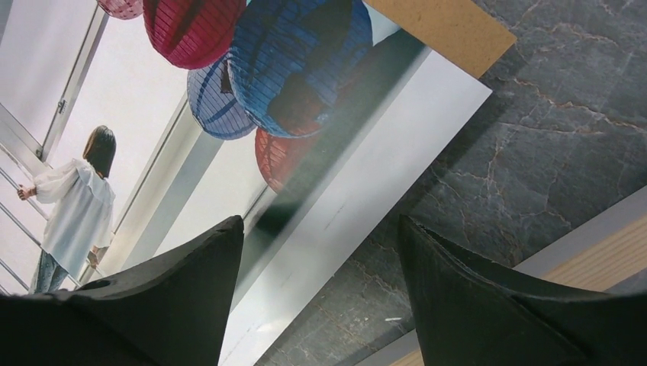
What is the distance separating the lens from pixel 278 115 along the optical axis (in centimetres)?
14.7

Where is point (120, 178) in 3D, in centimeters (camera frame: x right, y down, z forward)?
(-11.6, -0.3, 18.8)

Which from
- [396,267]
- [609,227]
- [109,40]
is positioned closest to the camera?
[609,227]

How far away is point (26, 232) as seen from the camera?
225 mm

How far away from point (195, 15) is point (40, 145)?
14.3 centimetres

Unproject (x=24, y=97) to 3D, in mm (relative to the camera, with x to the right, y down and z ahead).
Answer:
(-191, -55, 210)

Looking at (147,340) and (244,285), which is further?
(244,285)

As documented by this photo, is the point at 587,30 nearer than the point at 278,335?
Yes

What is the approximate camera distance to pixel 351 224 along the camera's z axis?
0.141 metres

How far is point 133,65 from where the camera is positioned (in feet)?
0.572

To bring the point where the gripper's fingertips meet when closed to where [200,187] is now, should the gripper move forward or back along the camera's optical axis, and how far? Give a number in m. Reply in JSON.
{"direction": "forward", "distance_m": 0.020}

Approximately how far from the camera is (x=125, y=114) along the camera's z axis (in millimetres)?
181

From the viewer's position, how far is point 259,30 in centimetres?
14.5

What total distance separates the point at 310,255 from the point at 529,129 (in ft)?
0.353

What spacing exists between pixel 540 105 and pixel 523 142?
16 millimetres

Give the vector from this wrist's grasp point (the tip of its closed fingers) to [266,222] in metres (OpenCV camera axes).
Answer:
(-0.025, 0.001, 0.008)

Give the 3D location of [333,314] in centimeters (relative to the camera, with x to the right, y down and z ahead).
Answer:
(0.6, 6.6, 16.7)

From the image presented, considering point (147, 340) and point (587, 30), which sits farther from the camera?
point (587, 30)

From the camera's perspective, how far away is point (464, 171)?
0.144 meters

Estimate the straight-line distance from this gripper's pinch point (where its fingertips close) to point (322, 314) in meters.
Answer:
0.054

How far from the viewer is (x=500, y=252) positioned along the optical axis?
14.1cm

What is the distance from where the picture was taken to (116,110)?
18.3cm

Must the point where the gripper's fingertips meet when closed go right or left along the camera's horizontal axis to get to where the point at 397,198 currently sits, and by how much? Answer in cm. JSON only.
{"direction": "right", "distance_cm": 3.1}

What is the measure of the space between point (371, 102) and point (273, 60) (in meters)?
0.048

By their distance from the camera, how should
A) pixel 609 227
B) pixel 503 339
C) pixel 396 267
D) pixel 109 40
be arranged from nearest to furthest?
pixel 503 339, pixel 609 227, pixel 396 267, pixel 109 40

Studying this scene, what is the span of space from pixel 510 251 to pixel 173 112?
17.3cm

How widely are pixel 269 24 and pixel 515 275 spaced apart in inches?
5.19
